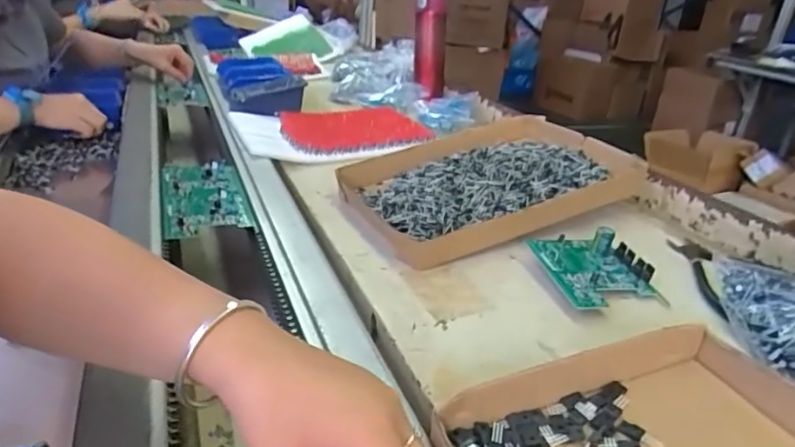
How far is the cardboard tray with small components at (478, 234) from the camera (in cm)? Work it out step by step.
Edges: (367, 222), (616, 147)
Actual span ≈ 33.4 cm
Span in pixels = √((616 - 367)² + (222 - 147)²) = 260 px
Focal length ≈ 560 px
Depth = focal length · actual span / span in pixels = 560 · 33.4 / 260 = 71.9 cm
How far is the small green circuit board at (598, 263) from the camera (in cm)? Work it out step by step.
Edges: (527, 241), (668, 305)
Actual span ≈ 14.9 cm
Span in pixels = √((668 - 527)² + (305 - 241)²) = 155 px
Depth = focal length · actual span / span in pixels = 560 · 14.9 / 155 = 53.8 cm
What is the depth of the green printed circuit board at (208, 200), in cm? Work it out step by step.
Edges: (161, 215), (253, 215)
Actual span ≈ 11.6 cm
Span in pixels = 253 - 161 = 92 px
Depth = focal length · actual span / span in pixels = 560 · 11.6 / 92 = 70.6 cm
